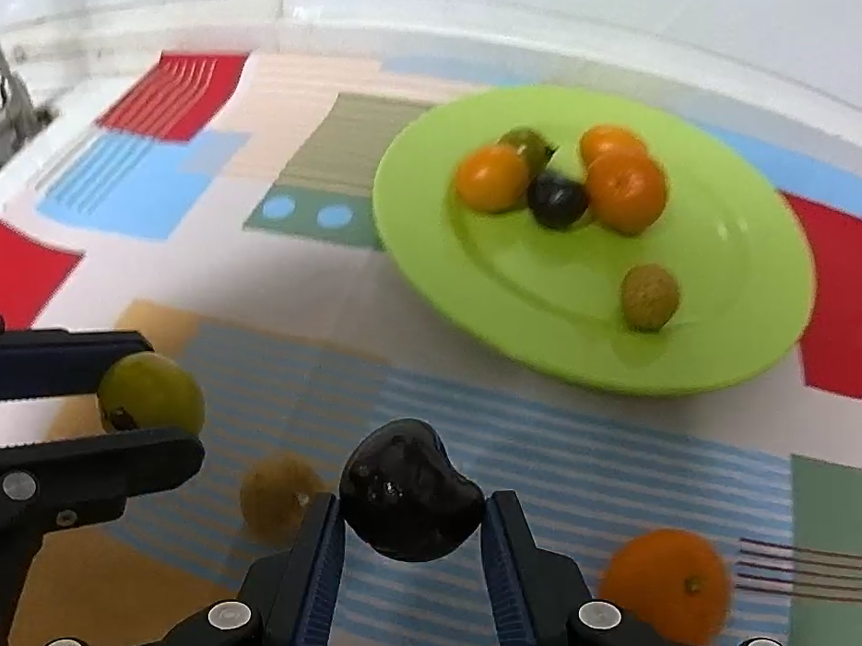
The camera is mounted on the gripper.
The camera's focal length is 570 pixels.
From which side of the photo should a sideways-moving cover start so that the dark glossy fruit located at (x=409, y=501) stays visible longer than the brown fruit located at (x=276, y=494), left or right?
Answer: Left
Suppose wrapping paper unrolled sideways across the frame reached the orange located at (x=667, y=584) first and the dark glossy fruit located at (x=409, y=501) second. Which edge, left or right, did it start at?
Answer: Right
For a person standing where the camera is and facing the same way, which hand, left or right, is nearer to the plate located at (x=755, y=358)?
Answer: Right
